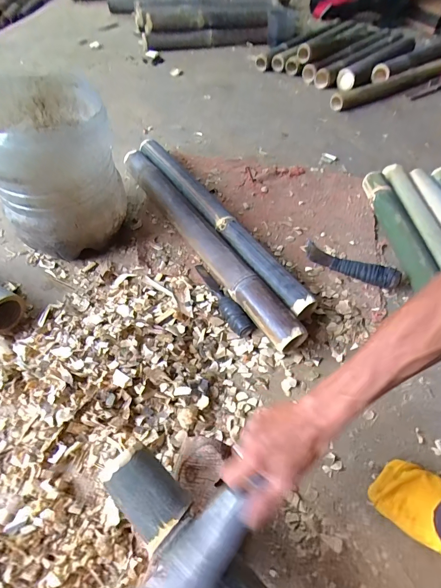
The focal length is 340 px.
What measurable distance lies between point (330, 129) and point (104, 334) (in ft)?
3.063

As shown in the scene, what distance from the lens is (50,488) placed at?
45.8 cm

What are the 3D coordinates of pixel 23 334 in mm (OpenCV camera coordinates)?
(-352, 72, 609)

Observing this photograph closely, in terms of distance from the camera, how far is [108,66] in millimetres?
1373

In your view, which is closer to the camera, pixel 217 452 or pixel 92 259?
pixel 217 452

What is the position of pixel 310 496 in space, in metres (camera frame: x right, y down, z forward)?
(0.127, 0.285, 0.479)

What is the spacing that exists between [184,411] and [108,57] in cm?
153.2

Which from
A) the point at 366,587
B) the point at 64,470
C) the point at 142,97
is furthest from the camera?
the point at 142,97

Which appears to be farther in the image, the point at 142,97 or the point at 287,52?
the point at 287,52

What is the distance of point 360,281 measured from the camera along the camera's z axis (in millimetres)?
695

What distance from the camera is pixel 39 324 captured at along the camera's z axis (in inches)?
24.29

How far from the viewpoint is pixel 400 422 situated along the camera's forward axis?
542mm

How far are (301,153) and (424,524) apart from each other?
0.911 m

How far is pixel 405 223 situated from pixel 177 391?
559 mm

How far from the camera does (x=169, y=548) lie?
0.341 m

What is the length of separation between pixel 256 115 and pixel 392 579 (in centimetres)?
127.0

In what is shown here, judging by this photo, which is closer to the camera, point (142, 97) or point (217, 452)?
point (217, 452)

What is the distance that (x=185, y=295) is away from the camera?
0.665m

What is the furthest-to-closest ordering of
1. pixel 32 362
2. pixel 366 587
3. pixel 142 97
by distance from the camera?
pixel 142 97 > pixel 32 362 > pixel 366 587

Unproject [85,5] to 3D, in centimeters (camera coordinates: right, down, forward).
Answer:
(-75.7, -162.1, 191.4)

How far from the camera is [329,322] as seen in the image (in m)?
0.651

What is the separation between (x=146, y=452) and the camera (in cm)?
39.2

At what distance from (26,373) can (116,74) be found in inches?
49.58
